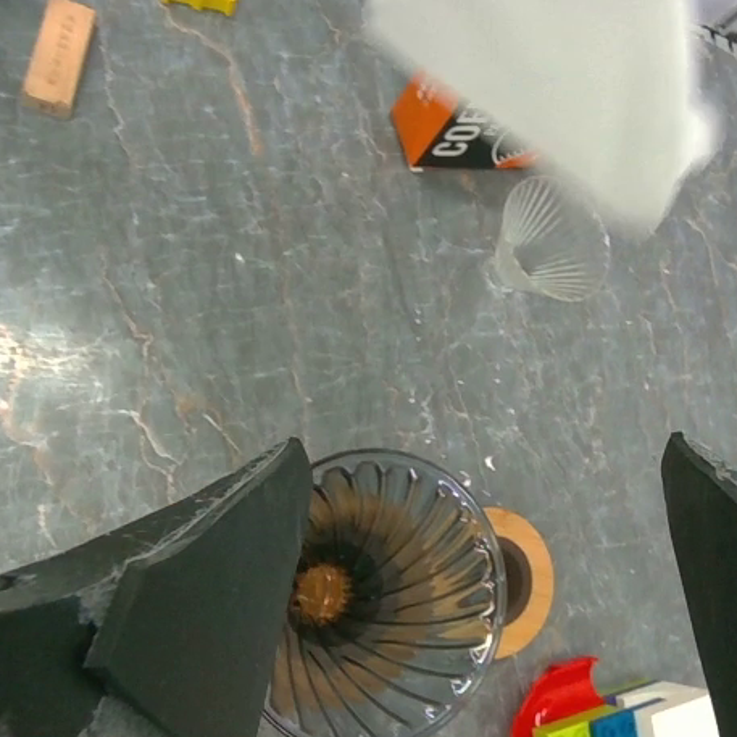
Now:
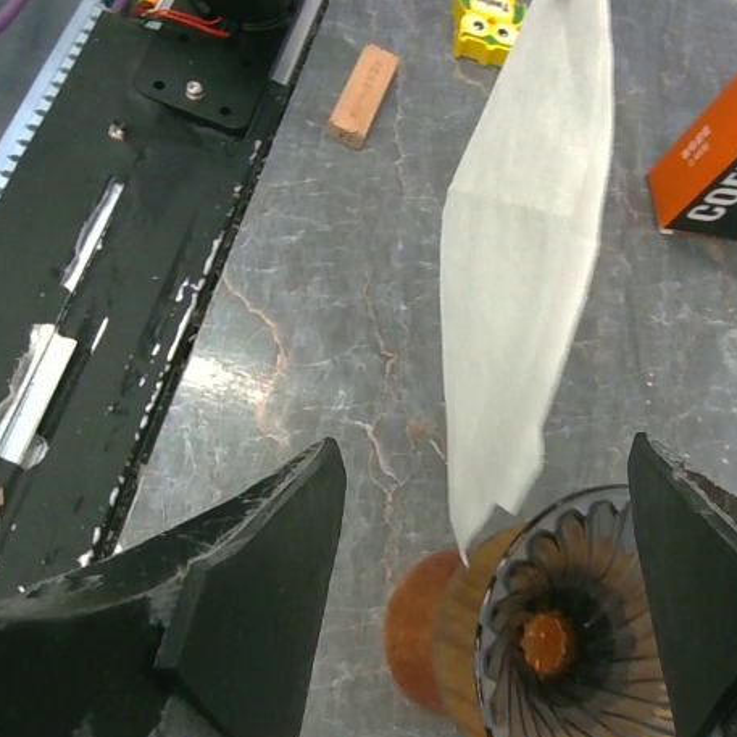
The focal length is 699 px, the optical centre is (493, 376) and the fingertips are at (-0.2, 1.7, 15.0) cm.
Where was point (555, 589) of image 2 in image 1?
[321, 542]
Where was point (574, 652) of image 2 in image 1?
[350, 593]
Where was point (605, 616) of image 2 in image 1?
[369, 557]
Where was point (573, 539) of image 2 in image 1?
[343, 496]
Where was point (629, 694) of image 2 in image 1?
[400, 620]
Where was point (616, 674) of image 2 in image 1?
[386, 606]
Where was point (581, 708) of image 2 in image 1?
[355, 643]
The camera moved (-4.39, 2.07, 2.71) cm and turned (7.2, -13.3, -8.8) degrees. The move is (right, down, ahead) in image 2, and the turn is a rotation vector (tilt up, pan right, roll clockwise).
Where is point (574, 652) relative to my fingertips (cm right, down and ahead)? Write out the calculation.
Match in image 1: (350, 593)
Lens distortion: small
Corrected for the turn = (350, 593) rotated by (-7.2, 13.3, 8.8) degrees = (472, 674)
Shift in x = 472 − 574 = -102 px
Pixels from centre = 472 − 493 = -21 px
Depth = (focal length × move right − pixels from centre × move ahead) ÷ shift = (699 × (-4.39) − (-21) × 2.71) ÷ (-102) = (-3068.61 − (-56.91)) ÷ (-102) = -3011.7 ÷ (-102) = 29.5 cm
Right of the camera = (x − centre x) × depth ÷ focal length = (574 − 493) × 29.5 ÷ 699 = 3.4 cm
Down from the camera = (y − centre y) × depth ÷ focal length = (652 − 376) × 29.5 ÷ 699 = 11.6 cm
Offset = (right, down, depth) − fingertips = (3.4, 11.6, 29.5) − (-0.2, 1.7, 15.0) = (3.6, 9.9, 14.5) cm
Between the fingers? no
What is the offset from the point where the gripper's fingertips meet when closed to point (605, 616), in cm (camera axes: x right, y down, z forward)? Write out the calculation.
Match in image 1: (369, 557)
Lens distortion: small
Corrected for the turn = (369, 557) rotated by (-7.2, 13.3, 8.8) degrees = (497, 641)
Shift in x = 497 − 605 = -108 px
Pixels from centre = 497 − 493 = 4 px
Depth = (focal length × move right − pixels from centre × move ahead) ÷ shift = (699 × (-4.39) − 4 × 2.71) ÷ (-108) = (-3068.61 − 10.84) ÷ (-108) = -3079.45 ÷ (-108) = 28.5 cm
Right of the camera = (x − centre x) × depth ÷ focal length = (605 − 493) × 28.5 ÷ 699 = 4.6 cm
Down from the camera = (y − centre y) × depth ÷ focal length = (616 − 376) × 28.5 ÷ 699 = 9.8 cm
Offset = (right, down, depth) − fingertips = (4.6, 9.8, 28.5) − (-0.2, 1.7, 15.0) = (4.8, 8.1, 13.5) cm
Between the fingers? no
